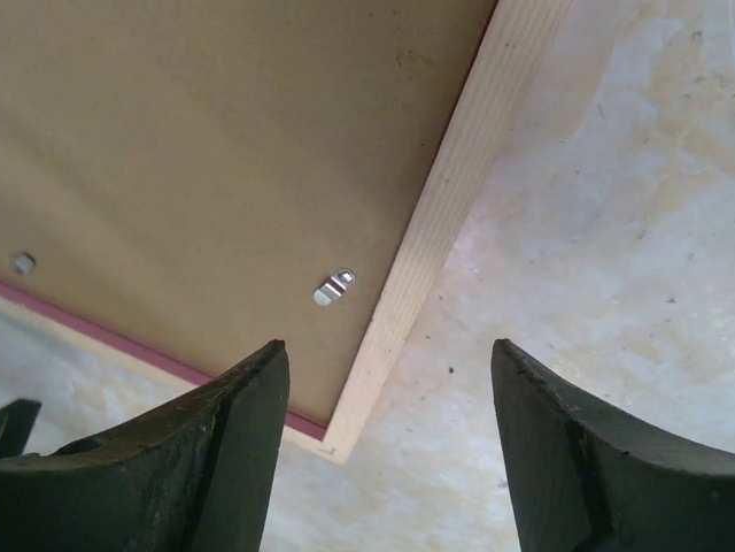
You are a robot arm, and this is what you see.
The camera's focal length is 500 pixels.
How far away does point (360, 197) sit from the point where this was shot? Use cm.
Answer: 17.5 cm
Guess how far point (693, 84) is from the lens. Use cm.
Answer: 12.3 cm
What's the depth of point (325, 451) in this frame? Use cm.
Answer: 29.2 cm
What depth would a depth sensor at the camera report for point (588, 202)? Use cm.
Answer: 15.2 cm
